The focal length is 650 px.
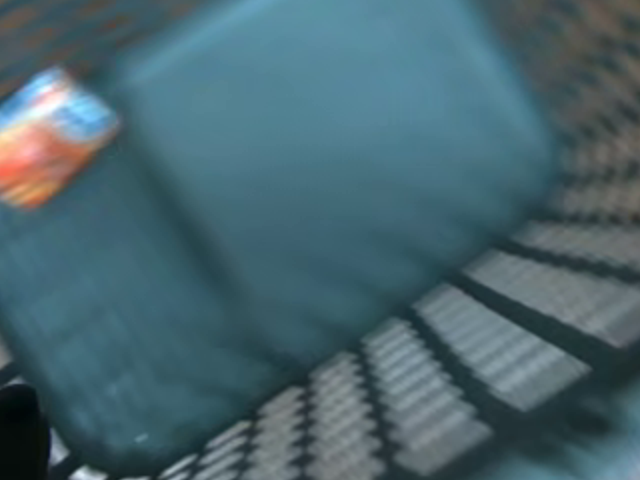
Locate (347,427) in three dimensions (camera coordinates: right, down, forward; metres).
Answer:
(0.012, 0.078, 0.279)

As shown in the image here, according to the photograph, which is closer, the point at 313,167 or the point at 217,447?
the point at 217,447

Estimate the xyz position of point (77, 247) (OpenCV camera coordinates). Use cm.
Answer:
(-15.0, 0.4, 42.0)

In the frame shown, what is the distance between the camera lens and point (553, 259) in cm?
31.0

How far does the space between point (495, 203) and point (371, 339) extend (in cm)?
11.6

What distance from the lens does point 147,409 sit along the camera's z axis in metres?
0.416

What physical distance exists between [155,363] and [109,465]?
0.210 ft

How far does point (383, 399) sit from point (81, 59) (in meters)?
0.264

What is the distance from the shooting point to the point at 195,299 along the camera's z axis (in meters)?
0.417

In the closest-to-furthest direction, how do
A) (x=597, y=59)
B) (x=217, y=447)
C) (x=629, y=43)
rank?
1. (x=629, y=43)
2. (x=597, y=59)
3. (x=217, y=447)

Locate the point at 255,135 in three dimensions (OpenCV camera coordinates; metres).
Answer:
(-0.041, -0.067, 0.417)

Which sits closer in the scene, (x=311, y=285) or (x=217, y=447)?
(x=217, y=447)

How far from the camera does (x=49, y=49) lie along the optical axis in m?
0.365

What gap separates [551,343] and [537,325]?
0.95 inches

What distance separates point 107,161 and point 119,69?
5.8 centimetres

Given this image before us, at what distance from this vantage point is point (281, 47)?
1.370ft

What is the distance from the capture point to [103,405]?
1.368 ft

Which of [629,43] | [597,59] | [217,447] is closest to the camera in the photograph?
[629,43]

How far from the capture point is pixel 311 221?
0.414 meters

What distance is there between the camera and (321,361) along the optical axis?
407mm

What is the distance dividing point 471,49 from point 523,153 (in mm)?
76

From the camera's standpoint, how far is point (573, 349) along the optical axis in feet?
0.684

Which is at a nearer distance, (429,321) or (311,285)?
(429,321)
